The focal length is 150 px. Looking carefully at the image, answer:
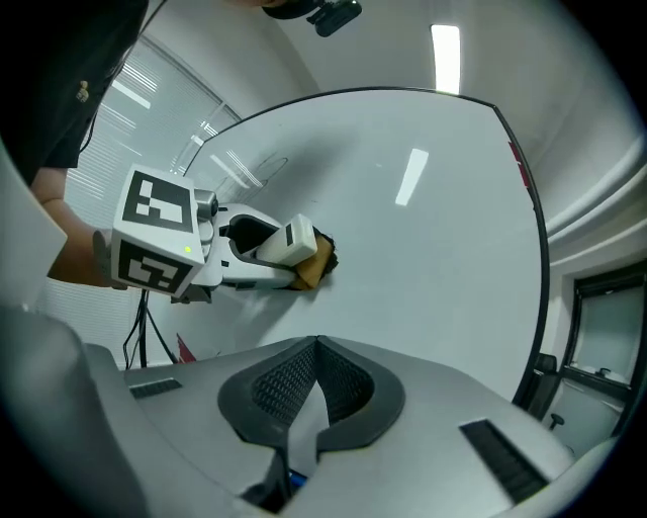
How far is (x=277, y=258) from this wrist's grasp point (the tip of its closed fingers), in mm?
96

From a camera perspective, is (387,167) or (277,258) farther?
(387,167)

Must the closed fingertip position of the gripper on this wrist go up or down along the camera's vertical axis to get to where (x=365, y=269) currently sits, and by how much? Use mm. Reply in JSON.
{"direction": "up", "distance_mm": 37}

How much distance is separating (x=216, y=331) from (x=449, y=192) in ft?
1.541

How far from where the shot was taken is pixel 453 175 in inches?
6.78

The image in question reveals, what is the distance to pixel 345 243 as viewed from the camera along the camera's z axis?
20.7cm

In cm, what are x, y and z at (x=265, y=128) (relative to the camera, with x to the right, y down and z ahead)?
(-17.5, -39.2, 37.0)

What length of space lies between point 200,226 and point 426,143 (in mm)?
350

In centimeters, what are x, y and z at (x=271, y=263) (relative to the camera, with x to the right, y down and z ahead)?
(-5.8, 0.8, 16.9)

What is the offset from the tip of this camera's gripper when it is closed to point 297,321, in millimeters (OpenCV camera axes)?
(-28, 38, 96)

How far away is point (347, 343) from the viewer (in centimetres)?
8.9

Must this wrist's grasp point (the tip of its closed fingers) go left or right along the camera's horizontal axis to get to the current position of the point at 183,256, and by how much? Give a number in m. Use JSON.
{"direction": "left", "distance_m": 0.084}

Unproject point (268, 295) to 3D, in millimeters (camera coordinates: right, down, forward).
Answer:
(-85, 62, 228)

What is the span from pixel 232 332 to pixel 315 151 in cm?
38.5

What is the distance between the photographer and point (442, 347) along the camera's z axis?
134 millimetres

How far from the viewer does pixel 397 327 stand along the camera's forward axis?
6.26 inches

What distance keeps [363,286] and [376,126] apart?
12.09 inches

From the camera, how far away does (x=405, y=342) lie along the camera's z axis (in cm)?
15.1

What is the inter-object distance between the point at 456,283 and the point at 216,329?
1.327 feet

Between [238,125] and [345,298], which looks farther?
[238,125]

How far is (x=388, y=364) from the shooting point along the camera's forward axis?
0.061 metres

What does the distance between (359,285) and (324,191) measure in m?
0.160

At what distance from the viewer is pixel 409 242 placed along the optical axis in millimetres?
177

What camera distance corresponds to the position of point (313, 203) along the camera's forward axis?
0.241m

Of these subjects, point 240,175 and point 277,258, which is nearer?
point 277,258

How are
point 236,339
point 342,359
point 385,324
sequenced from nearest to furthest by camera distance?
point 342,359, point 385,324, point 236,339

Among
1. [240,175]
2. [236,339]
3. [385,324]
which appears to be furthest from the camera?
[240,175]
